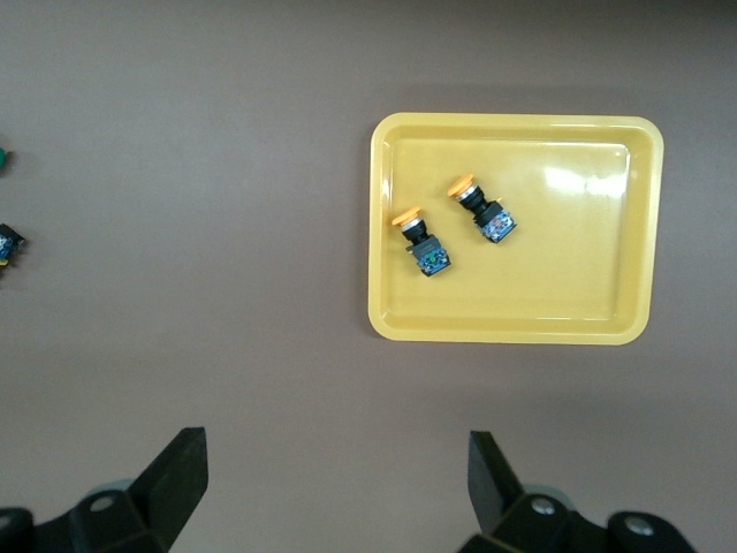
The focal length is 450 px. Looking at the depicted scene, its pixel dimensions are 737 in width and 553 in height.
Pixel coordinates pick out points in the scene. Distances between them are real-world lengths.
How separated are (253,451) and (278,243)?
274 mm

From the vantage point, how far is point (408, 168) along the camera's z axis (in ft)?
1.773

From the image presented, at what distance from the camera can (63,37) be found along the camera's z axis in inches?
20.81

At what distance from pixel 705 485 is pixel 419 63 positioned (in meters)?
0.648

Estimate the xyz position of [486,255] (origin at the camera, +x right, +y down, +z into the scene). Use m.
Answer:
(0.142, -0.029, 0.551)

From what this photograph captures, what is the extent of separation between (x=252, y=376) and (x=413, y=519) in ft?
0.938

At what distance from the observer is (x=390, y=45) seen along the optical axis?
0.523m

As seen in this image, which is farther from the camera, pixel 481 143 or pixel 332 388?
pixel 332 388

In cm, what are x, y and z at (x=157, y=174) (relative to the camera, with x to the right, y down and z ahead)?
(-26.4, -12.8, 54.5)

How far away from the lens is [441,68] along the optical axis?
525mm

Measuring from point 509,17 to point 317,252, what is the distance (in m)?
0.358

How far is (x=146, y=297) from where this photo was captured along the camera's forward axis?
1.847 feet

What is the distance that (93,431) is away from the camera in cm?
58.5

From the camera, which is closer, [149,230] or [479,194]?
[479,194]

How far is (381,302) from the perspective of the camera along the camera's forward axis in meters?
0.536

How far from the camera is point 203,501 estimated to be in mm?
593

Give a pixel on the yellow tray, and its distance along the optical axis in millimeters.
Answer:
(599, 311), 556 millimeters

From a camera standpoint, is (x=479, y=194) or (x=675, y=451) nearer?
(x=479, y=194)
